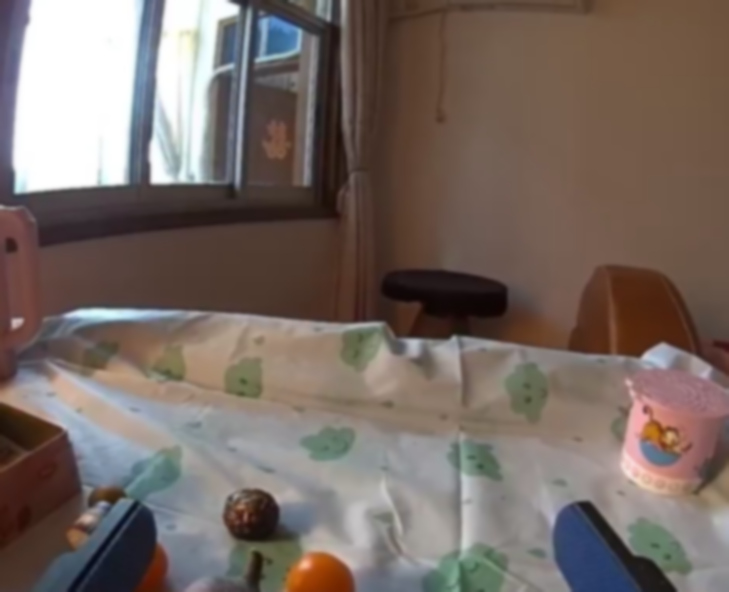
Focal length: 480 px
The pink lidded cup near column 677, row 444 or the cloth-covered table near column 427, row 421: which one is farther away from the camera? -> the cloth-covered table
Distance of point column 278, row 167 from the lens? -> roughly 90.0 in
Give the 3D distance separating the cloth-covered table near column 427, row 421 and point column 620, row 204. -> roughly 86.8 in
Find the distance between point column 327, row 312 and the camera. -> roughly 100.5 in
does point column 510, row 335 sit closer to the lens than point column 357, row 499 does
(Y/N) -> N
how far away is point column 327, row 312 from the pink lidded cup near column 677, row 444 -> roughly 90.0 in
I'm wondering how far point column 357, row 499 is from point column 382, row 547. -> roughly 2.1 in
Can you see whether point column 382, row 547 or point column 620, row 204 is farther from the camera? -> point column 620, row 204
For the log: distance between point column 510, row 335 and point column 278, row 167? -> roughly 58.7 in
